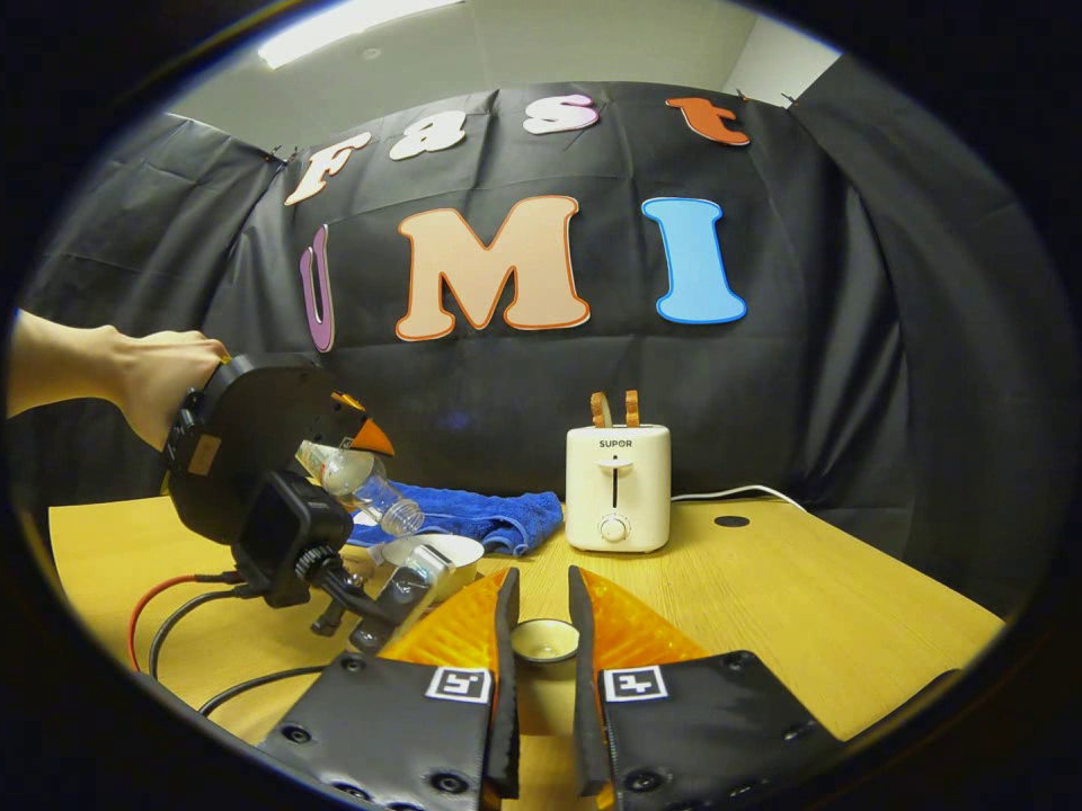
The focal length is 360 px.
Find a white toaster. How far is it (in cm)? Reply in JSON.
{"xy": [619, 457], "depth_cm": 40.3}
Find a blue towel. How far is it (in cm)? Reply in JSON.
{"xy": [514, 522], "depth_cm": 43.3}
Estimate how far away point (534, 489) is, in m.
0.687
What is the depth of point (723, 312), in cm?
56.7
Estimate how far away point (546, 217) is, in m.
0.615
